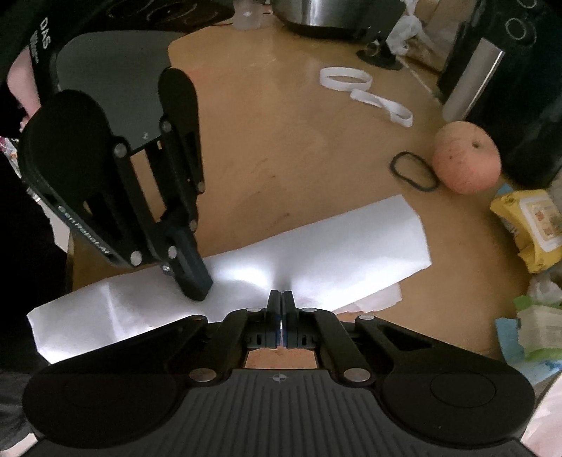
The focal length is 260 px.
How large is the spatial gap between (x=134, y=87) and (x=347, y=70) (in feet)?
0.904

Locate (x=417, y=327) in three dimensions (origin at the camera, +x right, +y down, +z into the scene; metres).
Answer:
(0.091, 0.055, 0.149)

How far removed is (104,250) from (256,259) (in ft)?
0.290

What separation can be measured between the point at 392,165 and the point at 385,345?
0.176 metres

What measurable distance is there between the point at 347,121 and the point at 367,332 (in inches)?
8.33

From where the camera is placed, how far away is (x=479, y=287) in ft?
0.512

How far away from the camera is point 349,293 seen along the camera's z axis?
0.147 meters

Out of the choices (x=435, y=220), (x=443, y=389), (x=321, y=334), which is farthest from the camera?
(x=435, y=220)

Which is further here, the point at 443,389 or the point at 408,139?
the point at 408,139

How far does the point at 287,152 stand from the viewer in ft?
0.682

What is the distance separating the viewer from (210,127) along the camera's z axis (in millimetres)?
229

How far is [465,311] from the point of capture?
150mm

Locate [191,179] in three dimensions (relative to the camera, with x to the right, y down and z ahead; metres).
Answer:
(-0.048, -0.035, 0.131)

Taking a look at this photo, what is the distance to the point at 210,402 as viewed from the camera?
4.6 cm

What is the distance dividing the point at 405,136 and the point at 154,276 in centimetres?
24.7

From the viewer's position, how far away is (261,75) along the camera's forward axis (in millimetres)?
277

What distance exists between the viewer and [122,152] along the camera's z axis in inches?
3.41

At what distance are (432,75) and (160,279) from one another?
1.442ft

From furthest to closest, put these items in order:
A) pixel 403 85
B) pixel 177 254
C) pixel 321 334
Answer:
1. pixel 403 85
2. pixel 177 254
3. pixel 321 334

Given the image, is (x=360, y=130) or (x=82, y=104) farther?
(x=360, y=130)

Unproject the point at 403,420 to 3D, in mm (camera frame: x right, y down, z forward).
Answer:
(24, 35, 38)

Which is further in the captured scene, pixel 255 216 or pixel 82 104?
pixel 255 216

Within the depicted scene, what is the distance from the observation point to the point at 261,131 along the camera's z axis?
222mm
